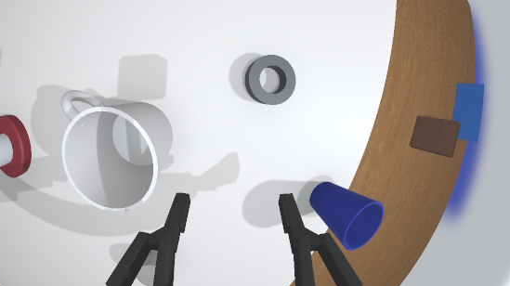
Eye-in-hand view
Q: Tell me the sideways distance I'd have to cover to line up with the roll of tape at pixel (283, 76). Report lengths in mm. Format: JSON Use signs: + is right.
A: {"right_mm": 57}
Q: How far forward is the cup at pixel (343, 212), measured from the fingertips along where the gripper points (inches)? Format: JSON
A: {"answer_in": 1.0}
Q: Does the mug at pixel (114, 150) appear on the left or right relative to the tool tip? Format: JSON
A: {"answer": "left"}
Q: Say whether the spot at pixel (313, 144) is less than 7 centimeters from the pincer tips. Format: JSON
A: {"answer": false}
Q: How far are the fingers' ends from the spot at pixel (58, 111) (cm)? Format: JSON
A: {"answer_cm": 23.5}
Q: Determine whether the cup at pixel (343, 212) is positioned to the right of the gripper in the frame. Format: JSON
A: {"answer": true}
